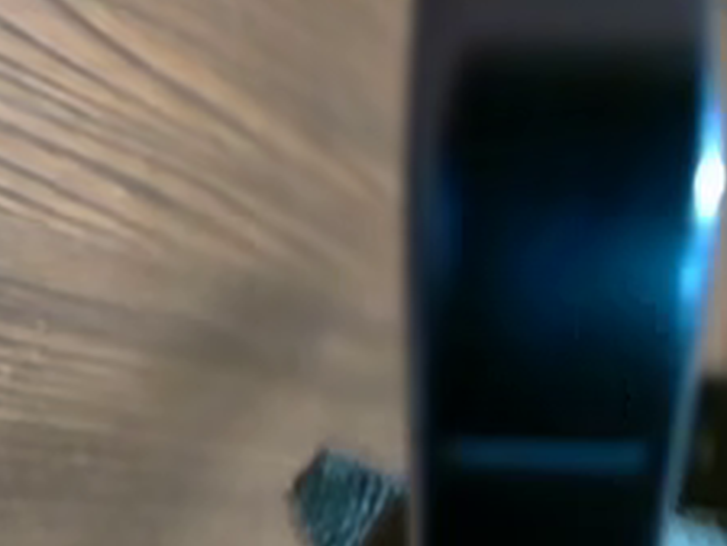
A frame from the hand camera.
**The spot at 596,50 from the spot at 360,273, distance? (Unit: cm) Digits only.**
36.8

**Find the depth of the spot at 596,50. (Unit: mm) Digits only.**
41

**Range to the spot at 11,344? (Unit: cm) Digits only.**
27.8

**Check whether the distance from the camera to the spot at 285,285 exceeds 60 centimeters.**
No.

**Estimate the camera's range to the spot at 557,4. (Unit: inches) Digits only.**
1.7

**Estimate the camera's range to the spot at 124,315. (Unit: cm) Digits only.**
30.8

